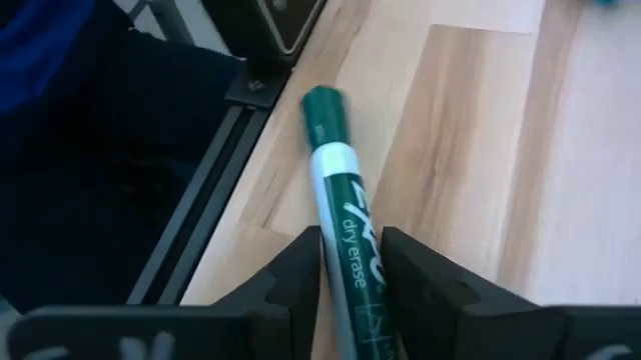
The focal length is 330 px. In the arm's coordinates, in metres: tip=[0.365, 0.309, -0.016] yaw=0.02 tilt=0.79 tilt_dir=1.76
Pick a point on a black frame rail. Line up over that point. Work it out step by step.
Black frame rail: pixel (216, 150)
Where the gripper would land: (352, 236)
Error right in the image ≈ -0.050 m
Error up in the image ≈ 0.034 m
Image right, in the arm's axes = (cos(yaw), sin(yaw)) = (cos(0.02), sin(0.02)) = (1.000, 0.020)
Image up, in the arm's axes = (-sin(yaw), cos(yaw)) = (-0.020, 1.000)
Move = error right * image right + error up * image up = -0.050 * (1.000, 0.020) + 0.034 * (-0.020, 1.000) = (-0.051, 0.033) m
Target = tip + move = (0.365, 0.309) + (-0.051, 0.033) = (0.314, 0.342) m
Distance to move = sqrt((-0.051)^2 + 0.033^2) = 0.061 m
Lined up before moving (within 0.02 m)? 0.061 >= 0.02, so no
